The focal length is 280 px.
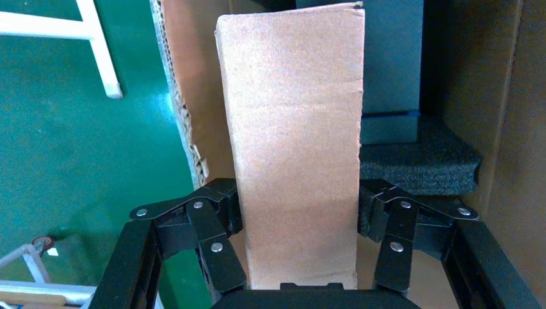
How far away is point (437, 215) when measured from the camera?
113 millimetres

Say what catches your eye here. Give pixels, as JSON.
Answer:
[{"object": "small box", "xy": [296, 141]}]
